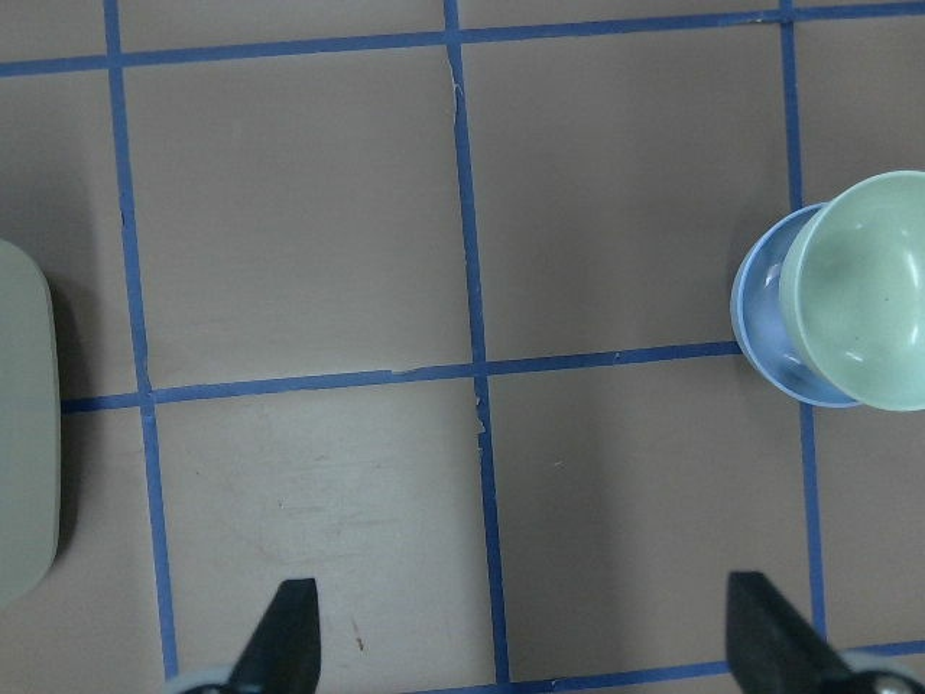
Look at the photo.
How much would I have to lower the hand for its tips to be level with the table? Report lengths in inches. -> 13 inches.
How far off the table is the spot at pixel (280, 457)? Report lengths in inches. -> 0 inches.
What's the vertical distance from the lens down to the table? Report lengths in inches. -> 19 inches.
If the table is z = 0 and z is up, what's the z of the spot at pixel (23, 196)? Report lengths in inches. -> 0 inches.
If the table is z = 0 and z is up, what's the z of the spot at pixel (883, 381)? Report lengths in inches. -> 2 inches.
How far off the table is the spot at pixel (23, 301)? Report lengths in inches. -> 1 inch.
